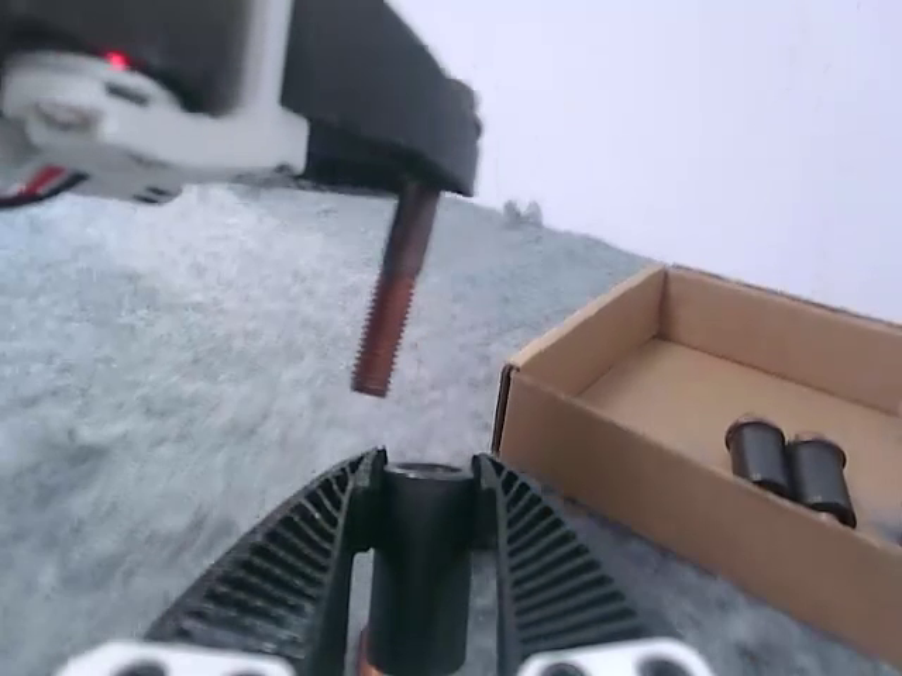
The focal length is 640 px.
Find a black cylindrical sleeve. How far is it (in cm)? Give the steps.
Pixel: (423, 549)
Endpoints: (374, 565), (470, 573)
Apparent span = sqrt((470 - 374)^2 + (573 - 565)^2) = 96 px
Real span ≈ 1.8 cm
Depth = focal length * real span / apparent span = 640 * 1.8 / 96 = 12.0 cm
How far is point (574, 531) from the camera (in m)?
0.100
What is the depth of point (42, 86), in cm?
6.6
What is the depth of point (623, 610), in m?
0.084
